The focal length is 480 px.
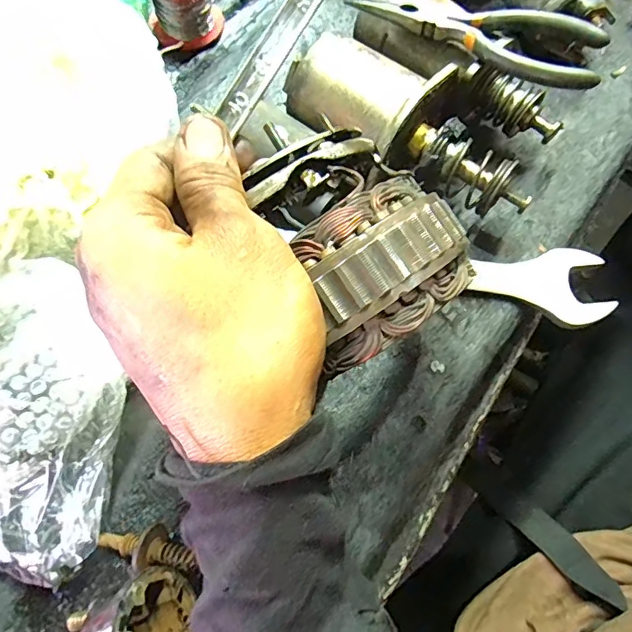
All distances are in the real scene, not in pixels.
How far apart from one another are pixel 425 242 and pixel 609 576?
399mm

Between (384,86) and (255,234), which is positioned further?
(384,86)

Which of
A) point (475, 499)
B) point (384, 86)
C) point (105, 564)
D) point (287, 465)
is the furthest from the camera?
point (475, 499)

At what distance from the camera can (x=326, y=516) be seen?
0.153 meters

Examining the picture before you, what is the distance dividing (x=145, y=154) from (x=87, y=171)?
0.069m

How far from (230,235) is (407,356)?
154mm

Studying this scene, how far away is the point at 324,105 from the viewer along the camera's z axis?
0.276 metres

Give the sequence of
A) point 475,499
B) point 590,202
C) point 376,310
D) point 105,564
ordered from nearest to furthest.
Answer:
point 376,310
point 105,564
point 590,202
point 475,499

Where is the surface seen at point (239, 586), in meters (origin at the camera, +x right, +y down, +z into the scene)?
(-0.021, 0.075, 0.138)

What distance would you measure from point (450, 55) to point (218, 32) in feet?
0.581

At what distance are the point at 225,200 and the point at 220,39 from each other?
0.255 m

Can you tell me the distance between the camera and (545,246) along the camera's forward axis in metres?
0.294

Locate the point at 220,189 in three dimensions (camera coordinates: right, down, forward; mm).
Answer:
(-34, -45, 170)

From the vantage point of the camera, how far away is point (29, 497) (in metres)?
0.218

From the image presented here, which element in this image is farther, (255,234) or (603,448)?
(603,448)

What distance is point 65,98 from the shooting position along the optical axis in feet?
0.821

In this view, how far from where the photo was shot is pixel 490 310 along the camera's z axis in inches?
10.98

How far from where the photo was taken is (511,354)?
298 mm

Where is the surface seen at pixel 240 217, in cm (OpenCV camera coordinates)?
(-2.4, -3.2, 15.5)

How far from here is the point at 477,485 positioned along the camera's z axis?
53.1 cm

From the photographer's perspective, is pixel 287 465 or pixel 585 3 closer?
pixel 287 465

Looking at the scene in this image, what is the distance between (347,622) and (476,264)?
0.661 feet

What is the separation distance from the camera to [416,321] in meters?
0.179
